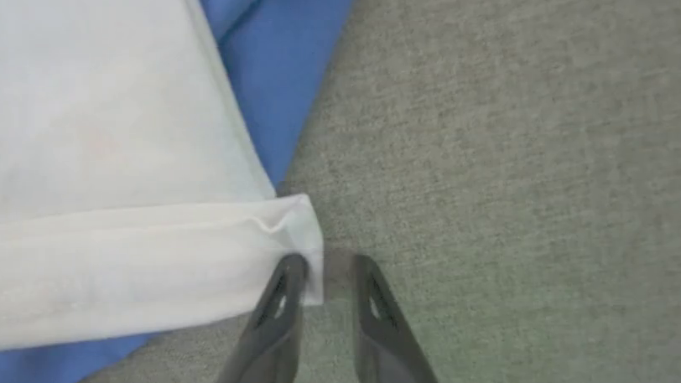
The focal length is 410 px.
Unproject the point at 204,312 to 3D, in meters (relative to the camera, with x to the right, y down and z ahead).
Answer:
(-0.032, 0.029, 0.096)

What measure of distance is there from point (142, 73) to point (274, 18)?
3.1 cm

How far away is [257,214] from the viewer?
0.093 m

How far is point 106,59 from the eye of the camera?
0.089m

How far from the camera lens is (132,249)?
94mm

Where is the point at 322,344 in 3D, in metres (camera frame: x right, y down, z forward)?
(-0.005, 0.039, 0.102)

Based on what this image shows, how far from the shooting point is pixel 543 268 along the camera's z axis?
3.63 inches

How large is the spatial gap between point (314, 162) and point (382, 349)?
44 millimetres

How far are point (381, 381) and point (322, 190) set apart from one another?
0.044 meters

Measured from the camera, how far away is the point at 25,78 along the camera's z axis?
0.090 metres

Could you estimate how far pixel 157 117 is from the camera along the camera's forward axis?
0.294 ft

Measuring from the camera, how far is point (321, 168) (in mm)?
94

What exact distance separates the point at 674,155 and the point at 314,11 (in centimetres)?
8.1

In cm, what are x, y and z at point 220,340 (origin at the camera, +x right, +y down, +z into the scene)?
(-3.1, 3.9, 10.4)

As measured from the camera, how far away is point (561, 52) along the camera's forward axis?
8.9 centimetres

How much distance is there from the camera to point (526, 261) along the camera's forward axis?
0.303ft
